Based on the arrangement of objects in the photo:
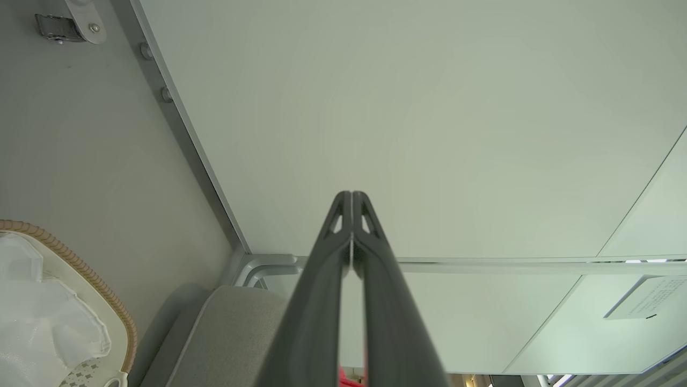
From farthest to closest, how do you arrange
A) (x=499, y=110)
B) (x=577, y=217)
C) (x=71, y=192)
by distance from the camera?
1. (x=577, y=217)
2. (x=499, y=110)
3. (x=71, y=192)

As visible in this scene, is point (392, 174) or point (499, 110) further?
point (392, 174)

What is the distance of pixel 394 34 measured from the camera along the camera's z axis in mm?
474

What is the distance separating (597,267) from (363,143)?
2.590ft

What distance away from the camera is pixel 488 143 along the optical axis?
22.81 inches

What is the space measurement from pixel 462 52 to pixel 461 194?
13.50 inches

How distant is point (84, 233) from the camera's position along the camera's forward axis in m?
0.440

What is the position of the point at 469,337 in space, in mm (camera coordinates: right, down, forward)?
(525, 655, 1085)

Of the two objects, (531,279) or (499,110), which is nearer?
(499,110)

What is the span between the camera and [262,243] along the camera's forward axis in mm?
870

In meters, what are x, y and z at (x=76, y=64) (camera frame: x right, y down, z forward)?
(-0.472, -0.209, 0.428)

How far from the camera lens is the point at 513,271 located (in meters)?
0.799

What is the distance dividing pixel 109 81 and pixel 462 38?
67.9 cm

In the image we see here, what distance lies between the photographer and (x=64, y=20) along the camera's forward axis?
364 millimetres

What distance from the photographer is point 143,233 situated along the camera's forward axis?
1.862ft

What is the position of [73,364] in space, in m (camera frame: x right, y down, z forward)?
(-0.399, 0.265, 0.346)

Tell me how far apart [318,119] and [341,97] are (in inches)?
2.90

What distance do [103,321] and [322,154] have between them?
496 millimetres

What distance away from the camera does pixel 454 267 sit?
2.725 ft

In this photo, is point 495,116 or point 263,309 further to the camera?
point 263,309

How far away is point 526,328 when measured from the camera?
1.003 metres

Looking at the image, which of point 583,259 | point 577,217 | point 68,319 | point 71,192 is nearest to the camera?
point 68,319

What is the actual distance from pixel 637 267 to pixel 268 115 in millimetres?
1126
